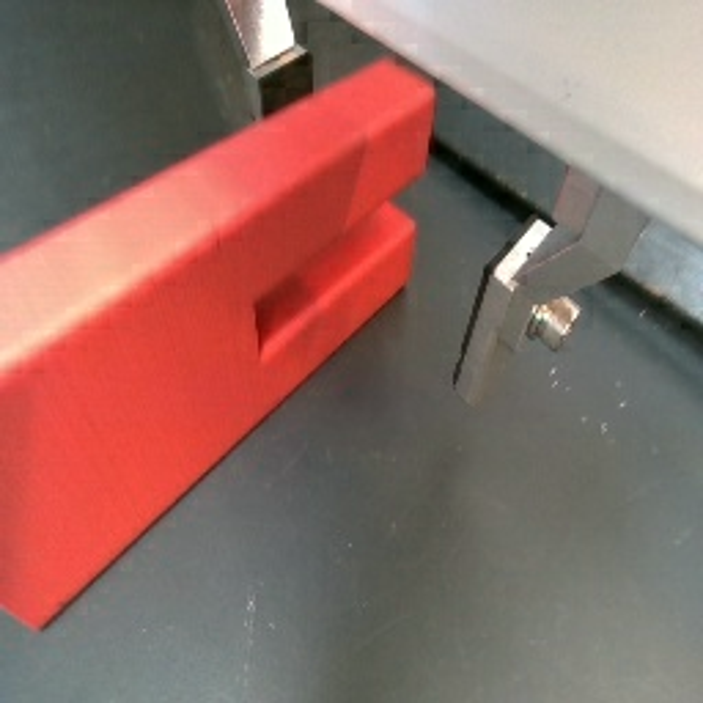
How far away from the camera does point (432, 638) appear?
0.115m

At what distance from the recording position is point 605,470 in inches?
5.62

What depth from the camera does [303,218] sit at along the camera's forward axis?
117 mm

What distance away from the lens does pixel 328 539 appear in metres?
0.128

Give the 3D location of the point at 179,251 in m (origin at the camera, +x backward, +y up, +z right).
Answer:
(-0.094, 0.017, -0.036)

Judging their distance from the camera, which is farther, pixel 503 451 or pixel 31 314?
pixel 503 451

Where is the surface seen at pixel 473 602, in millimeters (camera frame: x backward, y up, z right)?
(-120, -52, 37)

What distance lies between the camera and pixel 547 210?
19.5 cm

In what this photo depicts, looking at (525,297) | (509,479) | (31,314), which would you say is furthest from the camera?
(509,479)

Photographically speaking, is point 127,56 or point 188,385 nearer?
point 188,385

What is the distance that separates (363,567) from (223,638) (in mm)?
40

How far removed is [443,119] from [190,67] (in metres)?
0.129

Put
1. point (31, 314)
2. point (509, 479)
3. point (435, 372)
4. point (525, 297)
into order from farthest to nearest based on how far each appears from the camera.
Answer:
point (435, 372) > point (509, 479) > point (525, 297) > point (31, 314)

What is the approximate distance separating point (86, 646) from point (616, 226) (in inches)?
5.72

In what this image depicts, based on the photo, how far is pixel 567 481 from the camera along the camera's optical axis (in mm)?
140

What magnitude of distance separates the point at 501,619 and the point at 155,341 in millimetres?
106

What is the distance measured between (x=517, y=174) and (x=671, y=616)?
0.146 metres

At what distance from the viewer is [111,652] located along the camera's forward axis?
0.362 ft

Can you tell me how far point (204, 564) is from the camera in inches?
4.82

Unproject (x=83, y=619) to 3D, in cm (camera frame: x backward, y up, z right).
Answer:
(-11.4, -5.3, -6.9)

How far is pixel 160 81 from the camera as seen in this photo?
15.9 centimetres

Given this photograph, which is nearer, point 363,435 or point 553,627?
point 553,627

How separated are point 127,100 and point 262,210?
0.087 meters
